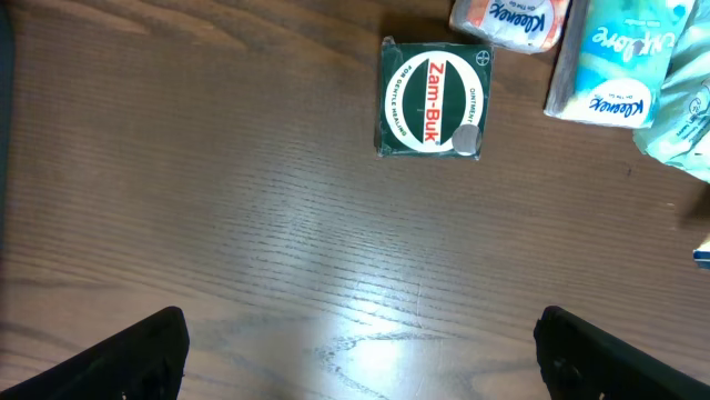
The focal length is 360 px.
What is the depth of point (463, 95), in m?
0.199
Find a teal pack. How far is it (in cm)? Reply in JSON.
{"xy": [673, 140], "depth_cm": 19.9}
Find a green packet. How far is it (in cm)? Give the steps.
Location: (435, 89)
Endpoints: (432, 156), (437, 44)
Apparent span = sqrt((437 - 432)^2 + (156 - 44)^2) = 112 px
Actual span ≈ 6.0 cm
Distance from the camera = focal length * actual span / apparent span = 360 * 6.0 / 112 = 19.3 cm
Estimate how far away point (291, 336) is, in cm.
27.6
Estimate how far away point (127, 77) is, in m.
0.225
